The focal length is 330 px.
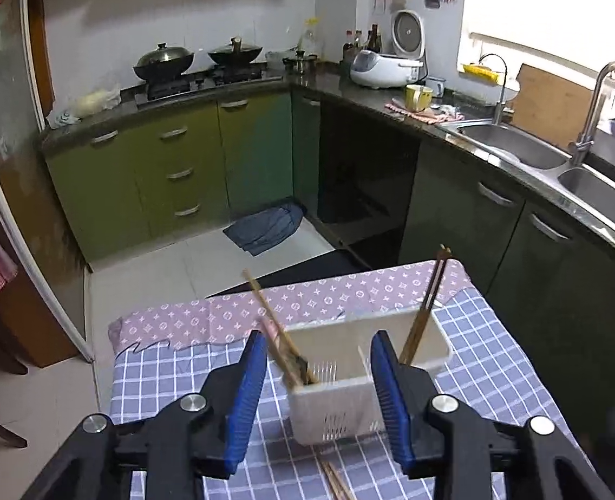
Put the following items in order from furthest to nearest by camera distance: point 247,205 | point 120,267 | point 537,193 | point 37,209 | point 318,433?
1. point 247,205
2. point 120,267
3. point 37,209
4. point 537,193
5. point 318,433

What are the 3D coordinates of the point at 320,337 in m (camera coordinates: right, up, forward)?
(0.011, -0.076, 0.285)

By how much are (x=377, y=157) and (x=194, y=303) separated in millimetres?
939

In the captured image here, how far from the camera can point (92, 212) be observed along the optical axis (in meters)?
1.41

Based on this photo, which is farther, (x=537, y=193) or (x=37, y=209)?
(x=37, y=209)

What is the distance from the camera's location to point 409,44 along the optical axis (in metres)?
1.37

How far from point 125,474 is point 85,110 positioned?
1.79 m

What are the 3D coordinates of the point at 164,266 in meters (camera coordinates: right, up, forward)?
(-0.760, -0.082, 1.655)

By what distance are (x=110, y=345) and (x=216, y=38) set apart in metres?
1.80

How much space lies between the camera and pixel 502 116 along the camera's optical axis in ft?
3.60

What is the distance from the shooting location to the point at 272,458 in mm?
321

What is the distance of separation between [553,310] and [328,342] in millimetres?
767

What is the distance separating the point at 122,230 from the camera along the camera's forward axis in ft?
5.13

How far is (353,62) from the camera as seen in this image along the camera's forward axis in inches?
56.42

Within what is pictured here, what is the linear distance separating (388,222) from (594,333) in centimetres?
87.0

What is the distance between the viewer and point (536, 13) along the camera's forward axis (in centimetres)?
84.7

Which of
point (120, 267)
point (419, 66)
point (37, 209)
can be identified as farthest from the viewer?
point (120, 267)

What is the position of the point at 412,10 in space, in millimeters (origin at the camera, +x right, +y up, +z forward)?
(528, 1238, 1328)

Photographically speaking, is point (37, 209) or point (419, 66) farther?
point (419, 66)

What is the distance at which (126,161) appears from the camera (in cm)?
137.1

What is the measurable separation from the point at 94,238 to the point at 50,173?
0.44 meters

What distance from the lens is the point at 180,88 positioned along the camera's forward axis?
145.2cm
